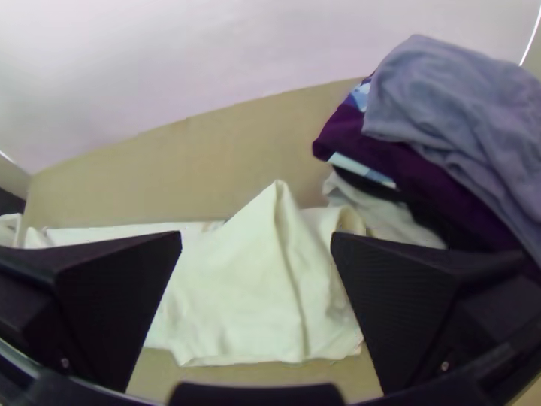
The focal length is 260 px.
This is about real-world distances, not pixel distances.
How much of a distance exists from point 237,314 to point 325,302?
0.096 metres

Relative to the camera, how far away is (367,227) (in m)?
0.267

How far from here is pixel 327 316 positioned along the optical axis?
23.2cm

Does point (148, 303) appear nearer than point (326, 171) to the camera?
Yes

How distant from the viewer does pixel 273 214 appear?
0.841 ft

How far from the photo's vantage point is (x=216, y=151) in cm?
38.3

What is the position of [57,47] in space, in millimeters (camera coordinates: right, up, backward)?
(-444, 307, -321)

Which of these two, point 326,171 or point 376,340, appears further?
point 326,171

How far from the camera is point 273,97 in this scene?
393 millimetres

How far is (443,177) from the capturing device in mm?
170

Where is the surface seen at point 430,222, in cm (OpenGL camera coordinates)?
(15.2, -2.2, -21.2)

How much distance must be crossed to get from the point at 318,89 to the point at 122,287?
1.282 ft

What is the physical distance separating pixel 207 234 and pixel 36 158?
2.888 feet

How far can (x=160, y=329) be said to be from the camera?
0.298 meters

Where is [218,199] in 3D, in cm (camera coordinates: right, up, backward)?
(-7.2, 0.4, -35.4)

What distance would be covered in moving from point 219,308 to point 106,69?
51.3 centimetres

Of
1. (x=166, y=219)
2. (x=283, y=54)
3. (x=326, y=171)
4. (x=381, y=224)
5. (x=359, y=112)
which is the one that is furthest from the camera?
(x=283, y=54)

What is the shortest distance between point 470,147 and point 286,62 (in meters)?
0.407

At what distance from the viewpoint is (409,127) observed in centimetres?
18.2

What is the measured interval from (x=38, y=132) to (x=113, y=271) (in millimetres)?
856

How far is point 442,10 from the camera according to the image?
315mm

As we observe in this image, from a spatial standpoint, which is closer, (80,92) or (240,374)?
(240,374)

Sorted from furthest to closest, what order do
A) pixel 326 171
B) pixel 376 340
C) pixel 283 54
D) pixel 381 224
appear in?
pixel 283 54, pixel 326 171, pixel 381 224, pixel 376 340
